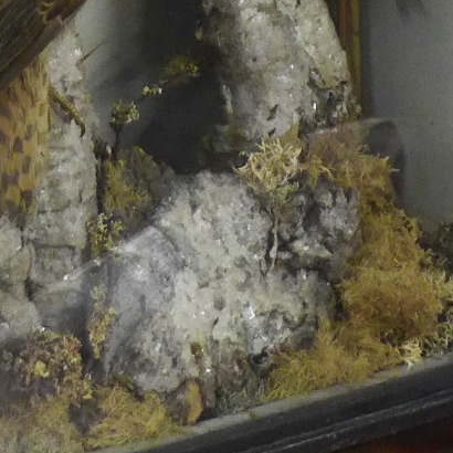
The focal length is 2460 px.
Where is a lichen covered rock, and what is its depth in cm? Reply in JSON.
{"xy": [216, 288], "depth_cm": 128.1}
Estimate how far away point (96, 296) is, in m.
1.24
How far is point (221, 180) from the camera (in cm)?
128.9
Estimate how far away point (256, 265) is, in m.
1.29
